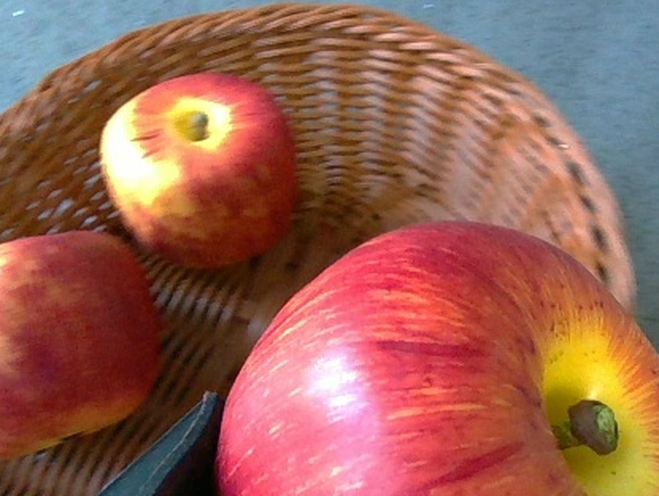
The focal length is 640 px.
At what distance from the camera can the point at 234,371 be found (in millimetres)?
242

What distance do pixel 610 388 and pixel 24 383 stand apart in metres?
0.156

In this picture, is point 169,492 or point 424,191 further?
point 424,191

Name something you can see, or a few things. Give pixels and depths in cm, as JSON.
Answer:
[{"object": "stem-up apple", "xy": [197, 167], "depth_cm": 22.2}, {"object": "held apple", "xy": [432, 434], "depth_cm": 6.7}, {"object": "side-lying apple", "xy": [21, 342], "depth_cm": 18.0}]

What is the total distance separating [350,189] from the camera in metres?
0.287

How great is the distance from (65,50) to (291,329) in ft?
1.123

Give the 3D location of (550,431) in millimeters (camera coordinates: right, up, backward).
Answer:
(28, -23, -76)

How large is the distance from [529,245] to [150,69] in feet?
0.709

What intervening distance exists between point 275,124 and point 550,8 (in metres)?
0.236

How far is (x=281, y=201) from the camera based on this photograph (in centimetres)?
24.3

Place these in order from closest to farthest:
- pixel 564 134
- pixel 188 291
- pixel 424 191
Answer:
pixel 564 134, pixel 188 291, pixel 424 191

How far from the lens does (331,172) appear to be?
0.294 metres

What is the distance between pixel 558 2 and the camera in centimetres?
38.7

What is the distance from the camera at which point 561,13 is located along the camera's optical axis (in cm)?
38.0

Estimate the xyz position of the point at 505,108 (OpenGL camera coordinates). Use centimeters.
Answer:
(6.7, 5.3, -23.7)

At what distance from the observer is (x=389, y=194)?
0.285 metres

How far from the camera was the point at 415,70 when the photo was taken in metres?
0.261

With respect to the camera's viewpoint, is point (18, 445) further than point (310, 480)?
Yes
